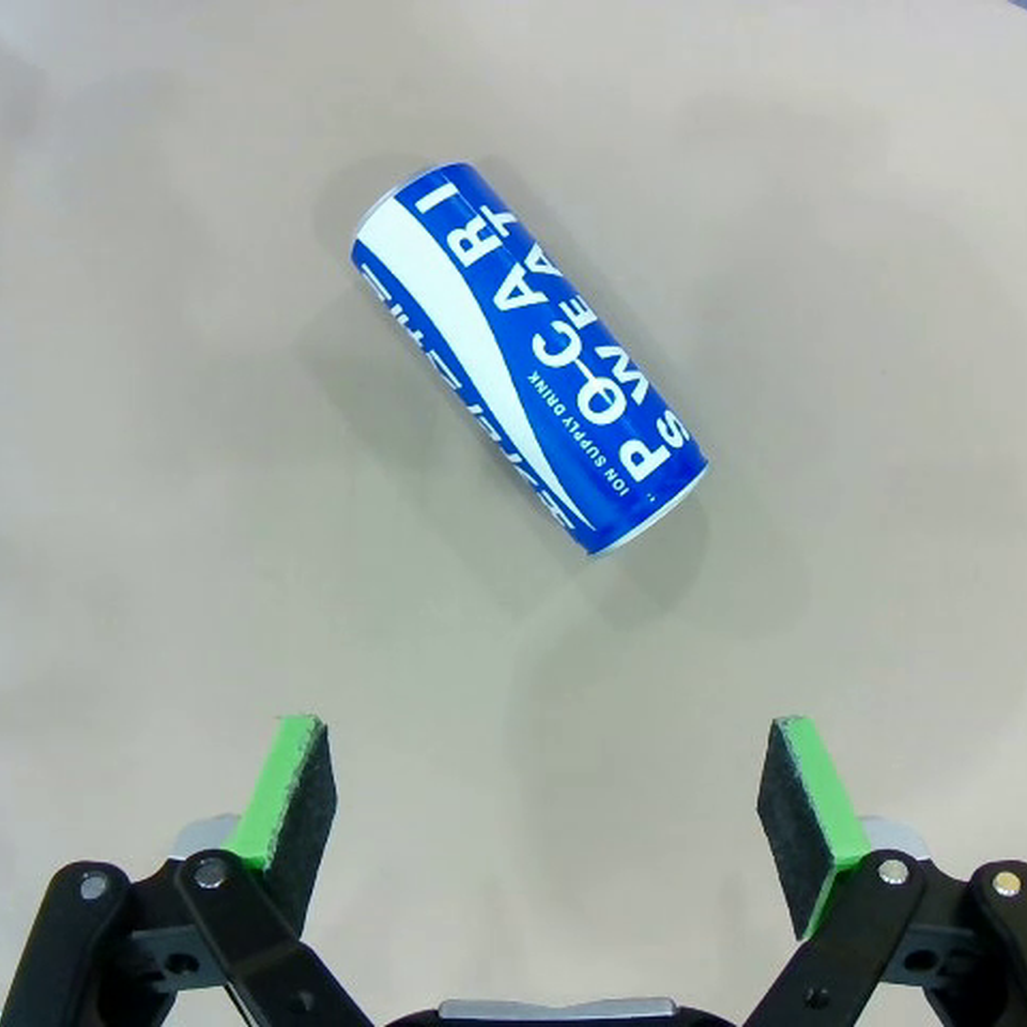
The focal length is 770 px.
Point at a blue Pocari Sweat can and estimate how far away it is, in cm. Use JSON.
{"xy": [525, 366], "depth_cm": 22.8}
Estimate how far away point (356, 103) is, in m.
0.266
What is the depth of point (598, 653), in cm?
28.5
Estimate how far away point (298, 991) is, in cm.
7.3
